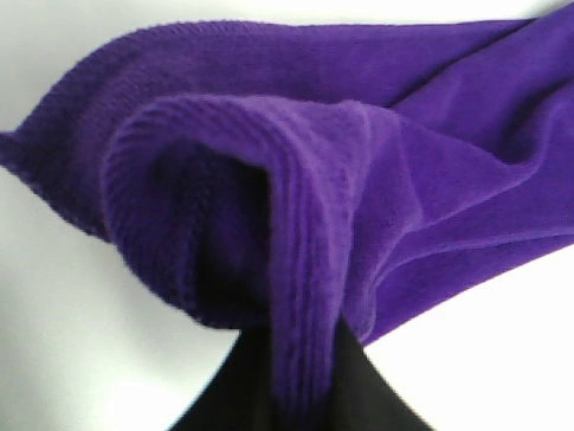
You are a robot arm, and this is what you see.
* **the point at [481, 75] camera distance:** 24.4 centimetres.
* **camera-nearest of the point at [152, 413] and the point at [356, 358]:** The point at [356, 358].
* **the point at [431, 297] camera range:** 24.6 centimetres.
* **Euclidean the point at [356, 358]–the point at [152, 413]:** 14.0 centimetres.
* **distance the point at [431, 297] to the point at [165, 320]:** 10.9 centimetres.
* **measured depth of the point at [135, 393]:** 21.1 centimetres.
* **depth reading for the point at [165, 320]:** 21.4 centimetres.
